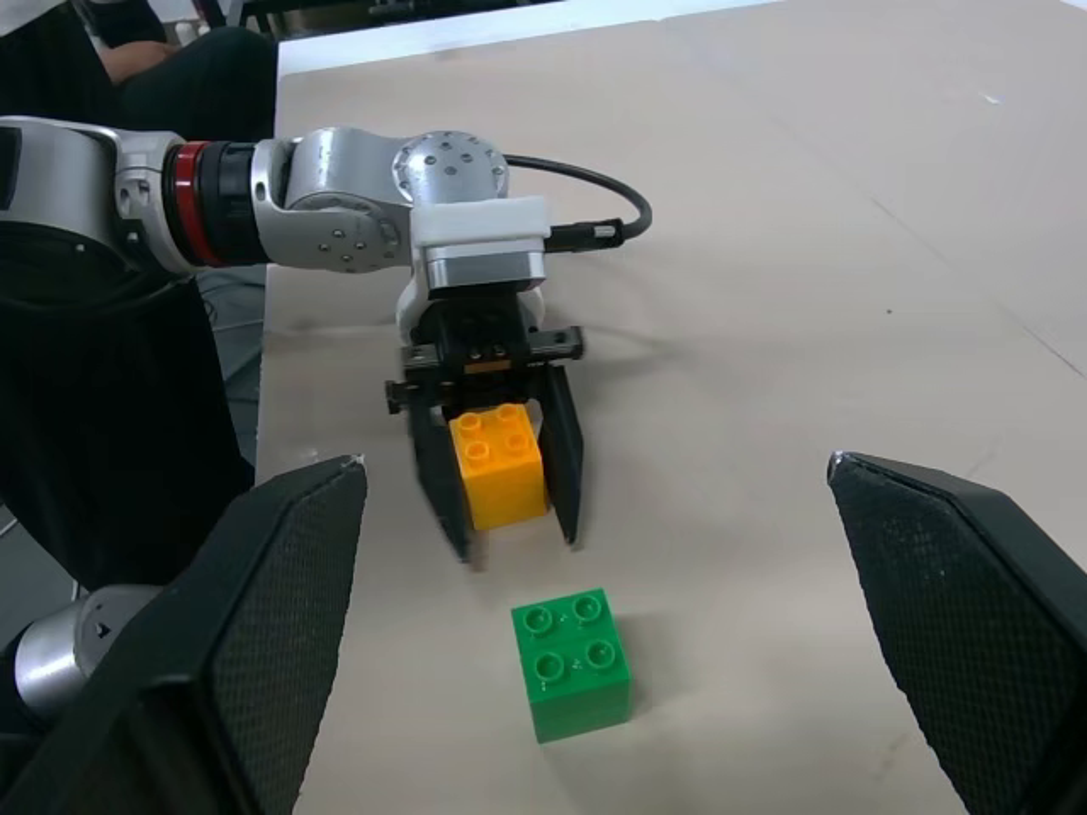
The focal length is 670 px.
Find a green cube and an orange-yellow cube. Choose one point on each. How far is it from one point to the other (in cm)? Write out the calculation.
Green cube: pixel (574, 669), depth ≈ 19.0 cm
Orange-yellow cube: pixel (496, 445), depth ≈ 25.4 cm
Difference in the image plane ≈ 6.6 cm
Depth difference = 25.4 − 19.0 = 6.4 cm
Distance = √(difference in the image plane² + depth difference²) = √(6.6² + 6.4²) = 9.2 cm
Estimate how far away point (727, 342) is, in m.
0.333
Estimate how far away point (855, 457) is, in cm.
9.6
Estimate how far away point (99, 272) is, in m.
0.296
